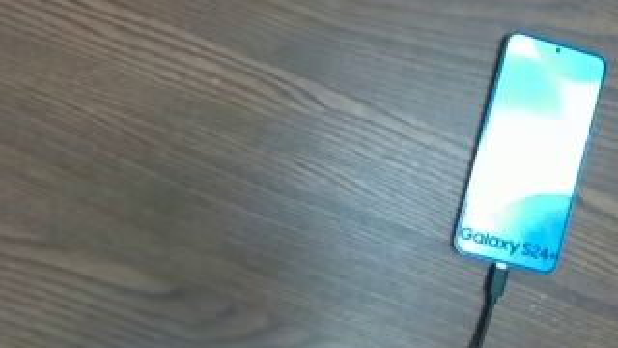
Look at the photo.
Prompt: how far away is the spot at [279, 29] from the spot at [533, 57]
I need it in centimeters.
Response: 18

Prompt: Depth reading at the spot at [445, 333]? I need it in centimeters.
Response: 43

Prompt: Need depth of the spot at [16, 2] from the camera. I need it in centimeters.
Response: 43

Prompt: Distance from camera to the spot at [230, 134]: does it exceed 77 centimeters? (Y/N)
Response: N

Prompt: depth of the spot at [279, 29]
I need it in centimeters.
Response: 43

